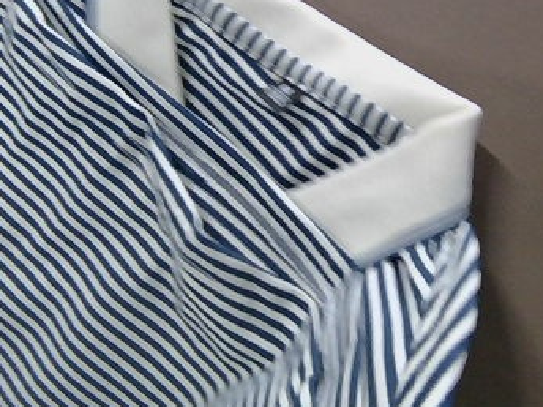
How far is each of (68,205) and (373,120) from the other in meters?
0.132

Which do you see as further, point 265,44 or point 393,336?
point 265,44

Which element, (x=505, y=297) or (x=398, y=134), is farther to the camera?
(x=505, y=297)

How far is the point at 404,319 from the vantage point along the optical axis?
7.99 inches

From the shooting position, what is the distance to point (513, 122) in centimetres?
27.3

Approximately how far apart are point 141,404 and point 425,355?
143 millimetres

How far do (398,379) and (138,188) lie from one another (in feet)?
0.466

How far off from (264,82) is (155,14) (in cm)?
4.9

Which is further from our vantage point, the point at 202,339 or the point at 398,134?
the point at 202,339

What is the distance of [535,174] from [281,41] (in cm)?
10.9

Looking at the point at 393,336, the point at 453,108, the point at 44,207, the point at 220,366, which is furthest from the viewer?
the point at 44,207

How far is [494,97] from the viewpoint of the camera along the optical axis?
275mm

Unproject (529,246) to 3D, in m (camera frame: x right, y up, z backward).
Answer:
(0.098, -0.017, -0.271)

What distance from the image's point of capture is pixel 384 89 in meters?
0.244

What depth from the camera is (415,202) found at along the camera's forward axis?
0.235 m

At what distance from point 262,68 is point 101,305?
0.377 ft

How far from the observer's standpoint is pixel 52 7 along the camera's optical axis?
285mm

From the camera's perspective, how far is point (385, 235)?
23.8cm

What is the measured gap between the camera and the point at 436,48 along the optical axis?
0.925ft

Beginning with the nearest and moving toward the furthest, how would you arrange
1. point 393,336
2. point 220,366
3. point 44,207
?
1. point 393,336
2. point 220,366
3. point 44,207

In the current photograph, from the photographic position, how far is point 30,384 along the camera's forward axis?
1.019 feet

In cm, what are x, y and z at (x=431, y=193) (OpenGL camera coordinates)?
(5.2, 0.3, -23.4)

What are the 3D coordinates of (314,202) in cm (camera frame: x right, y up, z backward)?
(1.5, 0.0, -25.0)
